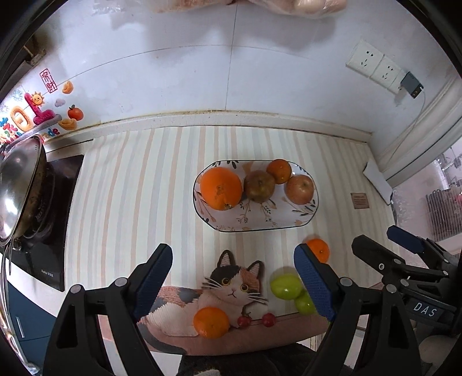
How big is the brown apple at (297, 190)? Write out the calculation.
Actual span ≈ 6.1 cm
Edge pixels: (284, 190), (314, 190)
Span in the image = 314 - 284 = 30 px
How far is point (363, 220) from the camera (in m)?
0.390
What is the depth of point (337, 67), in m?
0.273
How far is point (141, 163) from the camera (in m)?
0.394
